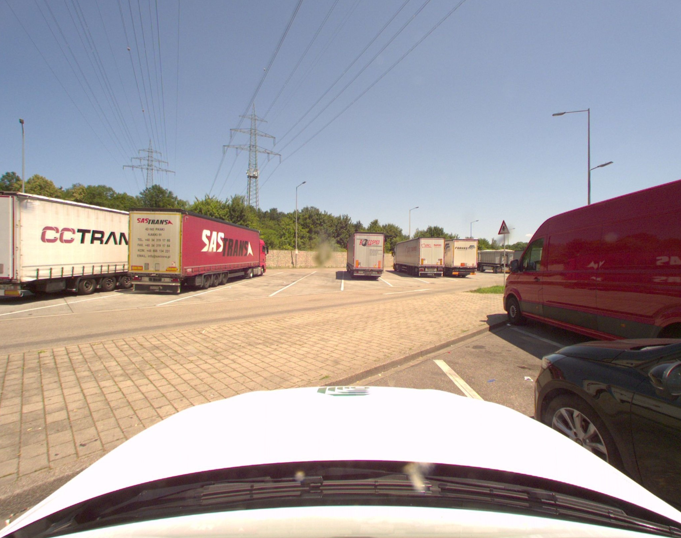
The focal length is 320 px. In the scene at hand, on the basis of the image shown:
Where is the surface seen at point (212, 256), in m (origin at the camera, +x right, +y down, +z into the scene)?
(-7.37, -0.71, 18.48)

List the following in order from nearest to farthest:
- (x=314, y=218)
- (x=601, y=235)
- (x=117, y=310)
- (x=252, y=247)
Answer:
(x=601, y=235) → (x=117, y=310) → (x=252, y=247) → (x=314, y=218)

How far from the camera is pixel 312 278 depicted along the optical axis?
92.7 ft

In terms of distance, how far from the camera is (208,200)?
4363 cm

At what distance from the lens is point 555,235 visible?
644 centimetres

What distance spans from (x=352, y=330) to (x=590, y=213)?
4.74 meters

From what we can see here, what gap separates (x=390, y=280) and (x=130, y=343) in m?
23.5

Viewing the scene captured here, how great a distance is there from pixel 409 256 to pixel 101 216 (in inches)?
1128

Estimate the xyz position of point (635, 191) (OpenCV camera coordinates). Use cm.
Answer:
(415, -108, 454)

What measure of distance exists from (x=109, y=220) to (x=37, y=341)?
11406mm

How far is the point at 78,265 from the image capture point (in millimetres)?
13983

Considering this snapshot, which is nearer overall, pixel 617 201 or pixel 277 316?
pixel 617 201

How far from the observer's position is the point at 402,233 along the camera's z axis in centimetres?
7437

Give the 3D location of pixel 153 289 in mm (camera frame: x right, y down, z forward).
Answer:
(-8897, 945, 15279)

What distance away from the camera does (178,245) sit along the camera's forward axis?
14.6 m

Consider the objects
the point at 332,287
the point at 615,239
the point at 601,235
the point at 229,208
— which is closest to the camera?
the point at 615,239

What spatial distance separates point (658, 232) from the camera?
13.5ft

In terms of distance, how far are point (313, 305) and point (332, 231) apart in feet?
155

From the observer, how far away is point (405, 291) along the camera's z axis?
1739cm

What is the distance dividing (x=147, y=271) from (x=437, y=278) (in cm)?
2516

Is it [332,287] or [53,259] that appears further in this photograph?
[332,287]

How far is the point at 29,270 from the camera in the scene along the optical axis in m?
11.8

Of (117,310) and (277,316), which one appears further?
(117,310)
